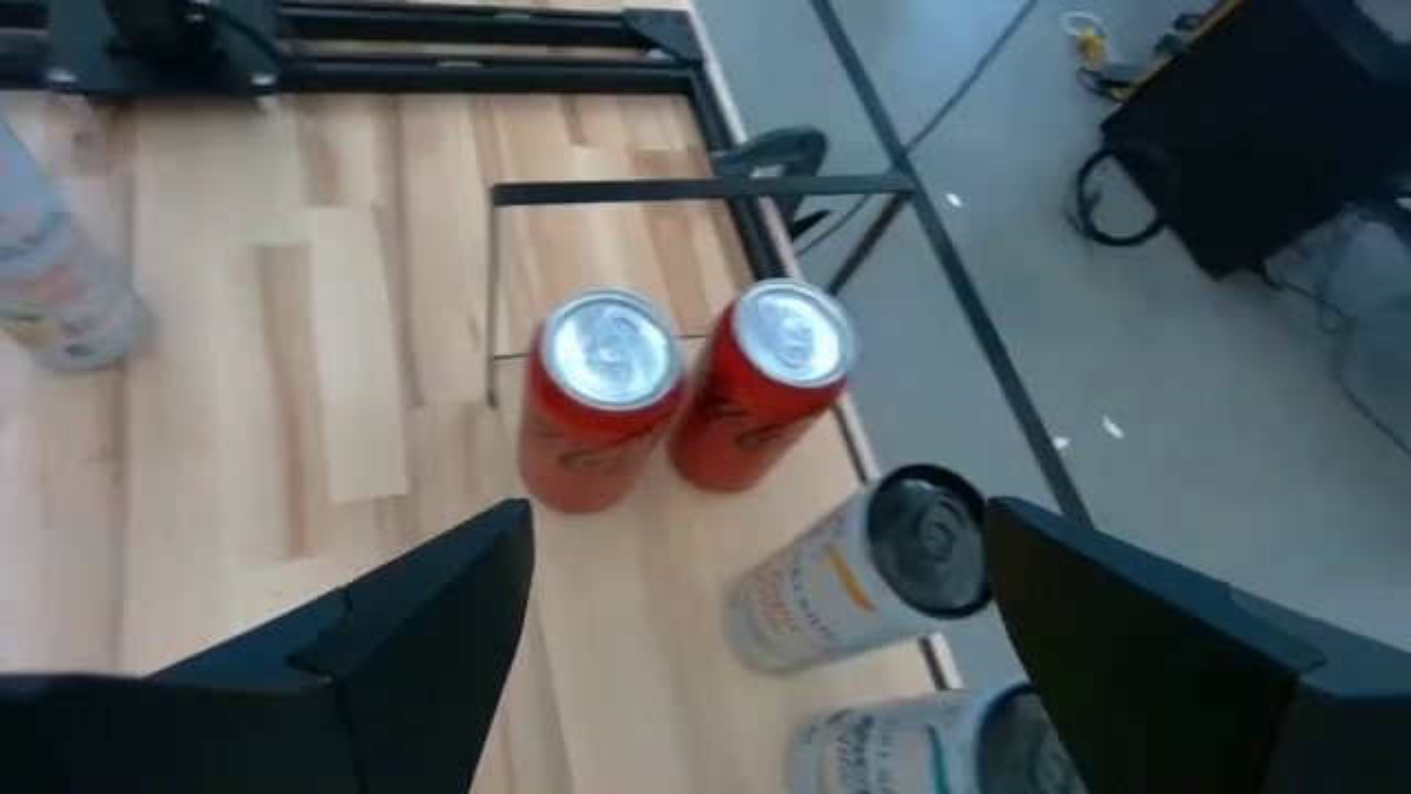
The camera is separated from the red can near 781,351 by 302 mm.
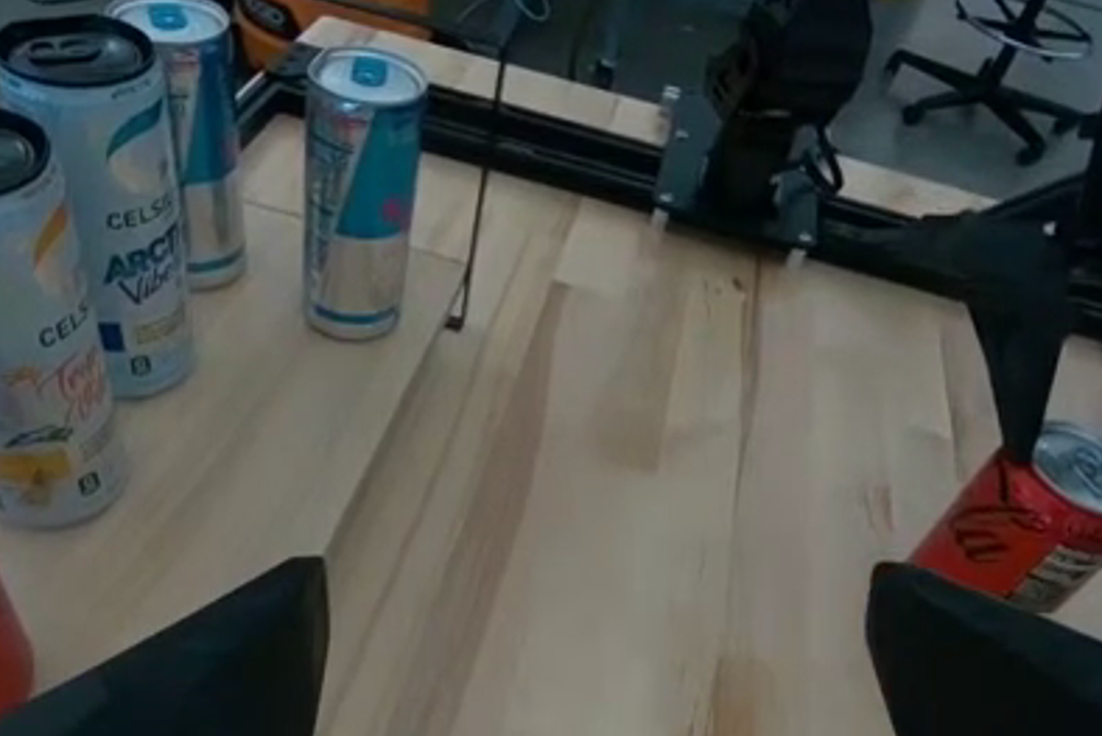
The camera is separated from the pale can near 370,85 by 390 mm.
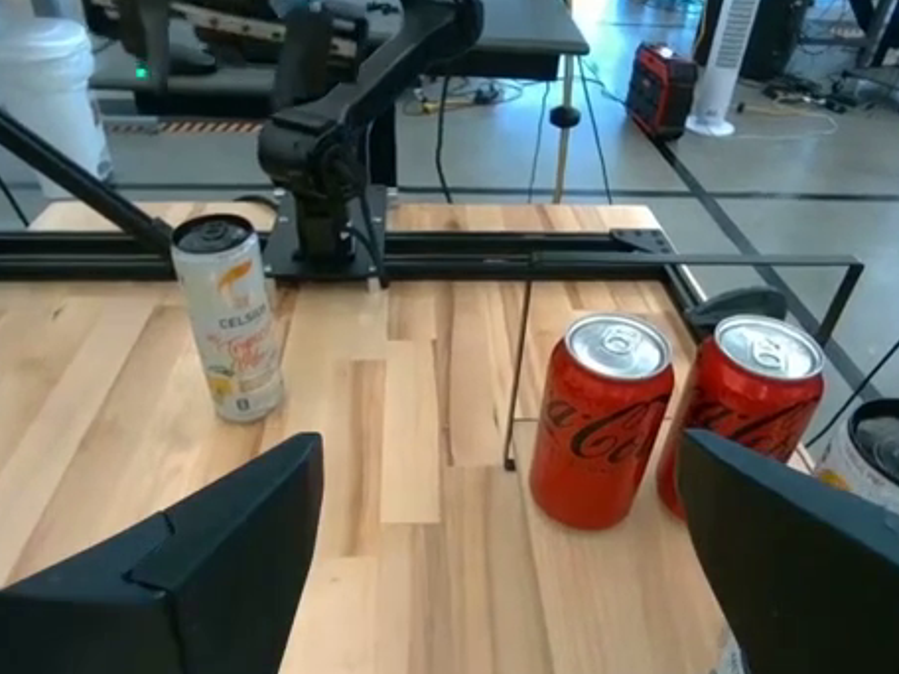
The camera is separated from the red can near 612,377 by 311 mm.
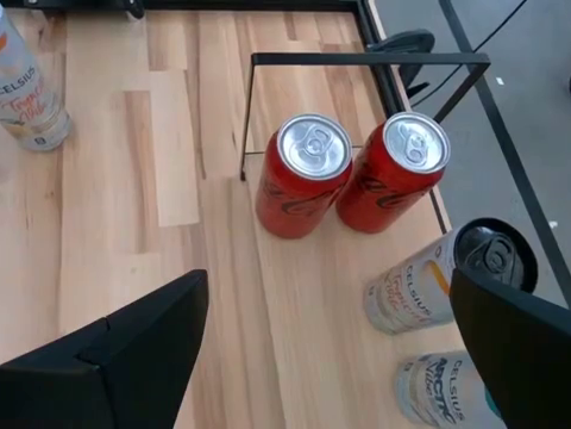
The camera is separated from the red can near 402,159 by 284 mm.
